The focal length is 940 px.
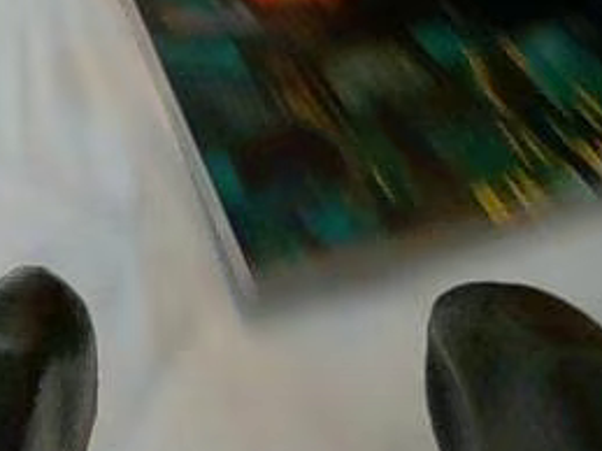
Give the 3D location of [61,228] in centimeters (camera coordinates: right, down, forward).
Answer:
(-6.0, 0.1, 23.1)

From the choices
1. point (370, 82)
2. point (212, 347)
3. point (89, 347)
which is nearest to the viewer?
point (89, 347)

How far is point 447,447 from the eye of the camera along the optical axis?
10.6 centimetres

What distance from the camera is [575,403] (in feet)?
0.243

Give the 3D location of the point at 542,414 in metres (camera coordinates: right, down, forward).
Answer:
(0.019, 0.015, 0.076)

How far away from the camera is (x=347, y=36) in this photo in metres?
0.273

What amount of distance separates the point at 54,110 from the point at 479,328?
0.181 m

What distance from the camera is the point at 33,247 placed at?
22.7cm

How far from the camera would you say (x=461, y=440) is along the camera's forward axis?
0.100 m

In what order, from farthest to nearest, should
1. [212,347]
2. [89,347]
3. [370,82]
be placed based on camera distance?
[370,82] → [212,347] → [89,347]

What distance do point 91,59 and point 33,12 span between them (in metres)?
0.026

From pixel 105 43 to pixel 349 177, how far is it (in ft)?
0.264

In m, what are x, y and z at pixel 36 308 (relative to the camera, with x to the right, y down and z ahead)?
(-0.024, 0.008, 0.083)

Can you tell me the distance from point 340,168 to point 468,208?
34 mm

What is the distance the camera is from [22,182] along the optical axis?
23.5 cm

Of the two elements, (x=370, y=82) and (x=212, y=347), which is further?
(x=370, y=82)

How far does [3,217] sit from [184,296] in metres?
0.050

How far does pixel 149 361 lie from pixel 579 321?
5.88 inches

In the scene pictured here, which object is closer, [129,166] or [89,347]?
[89,347]

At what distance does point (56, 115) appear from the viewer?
0.811ft

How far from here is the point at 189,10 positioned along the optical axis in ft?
0.885

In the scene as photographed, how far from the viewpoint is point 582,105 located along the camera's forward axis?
0.896 ft
